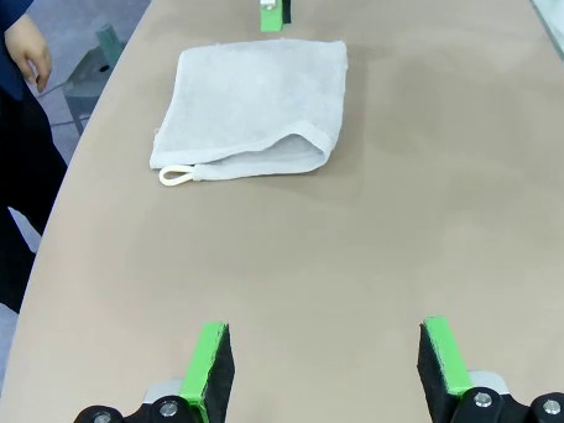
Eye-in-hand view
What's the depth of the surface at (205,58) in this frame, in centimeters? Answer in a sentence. The camera is separated from the surface at (205,58) by 54.6 centimeters.
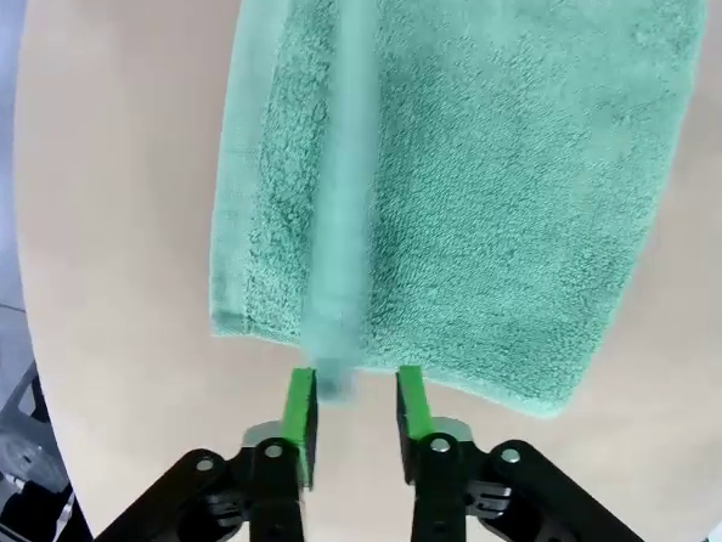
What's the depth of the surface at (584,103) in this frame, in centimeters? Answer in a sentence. The camera is separated from the surface at (584,103) by 14.7 centimeters.
